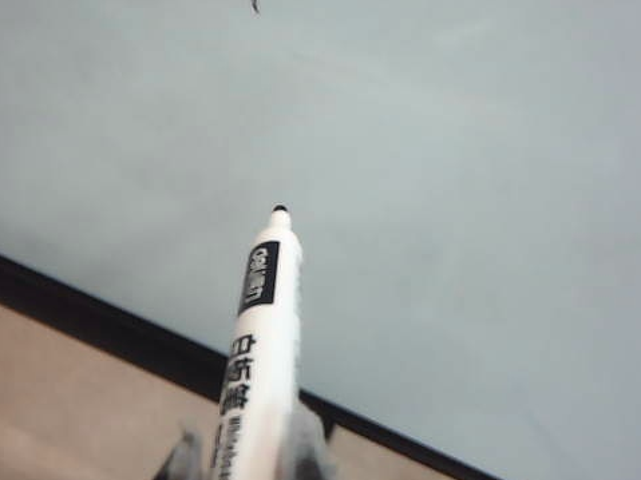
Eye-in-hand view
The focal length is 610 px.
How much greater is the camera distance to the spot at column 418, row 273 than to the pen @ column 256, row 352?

20.5 centimeters

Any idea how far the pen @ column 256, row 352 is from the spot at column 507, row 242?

20.9 centimeters

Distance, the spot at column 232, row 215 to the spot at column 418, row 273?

11.0 centimeters

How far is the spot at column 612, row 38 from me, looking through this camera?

24.3 centimeters

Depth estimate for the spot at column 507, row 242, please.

29.8 centimeters

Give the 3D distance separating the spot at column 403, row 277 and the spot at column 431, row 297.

1.8 centimeters

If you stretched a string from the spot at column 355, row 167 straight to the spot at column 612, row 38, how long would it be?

12.5 centimeters

